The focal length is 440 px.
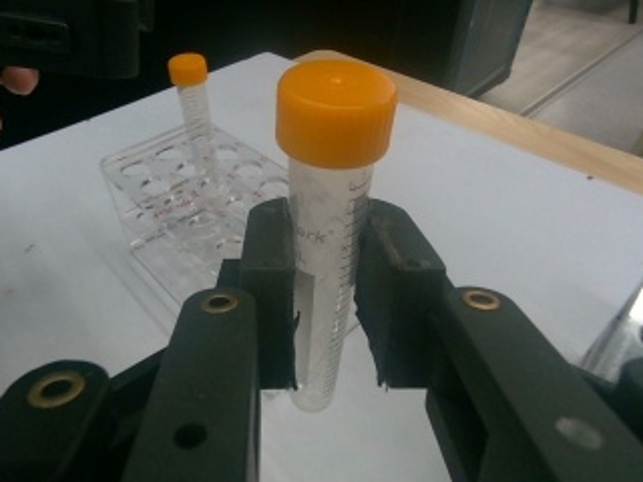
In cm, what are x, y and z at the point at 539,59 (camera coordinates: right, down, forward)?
(114.9, -96.3, 237.8)

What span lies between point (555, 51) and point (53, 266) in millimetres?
2842

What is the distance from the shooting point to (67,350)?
24.0 cm

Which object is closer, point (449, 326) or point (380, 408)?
point (449, 326)

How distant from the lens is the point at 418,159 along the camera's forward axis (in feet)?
1.282

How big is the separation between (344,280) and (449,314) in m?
0.029

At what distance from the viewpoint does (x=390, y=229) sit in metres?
0.085

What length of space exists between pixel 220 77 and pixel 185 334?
50.1cm

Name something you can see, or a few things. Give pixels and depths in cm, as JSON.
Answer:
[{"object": "tube already seated", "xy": [191, 91], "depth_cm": 24.6}]

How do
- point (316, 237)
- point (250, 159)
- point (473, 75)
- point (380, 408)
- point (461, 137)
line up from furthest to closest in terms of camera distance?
point (473, 75) → point (461, 137) → point (250, 159) → point (380, 408) → point (316, 237)

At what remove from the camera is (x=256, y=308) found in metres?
0.070

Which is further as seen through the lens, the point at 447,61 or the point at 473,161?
the point at 447,61

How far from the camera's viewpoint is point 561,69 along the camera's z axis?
2297 millimetres

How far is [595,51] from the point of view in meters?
2.487

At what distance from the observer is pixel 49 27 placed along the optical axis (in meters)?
0.119

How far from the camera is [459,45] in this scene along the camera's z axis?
4.798 ft

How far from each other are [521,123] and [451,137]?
116mm

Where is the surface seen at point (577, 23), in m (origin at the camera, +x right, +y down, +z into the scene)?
(1.593, -1.362, 2.817)
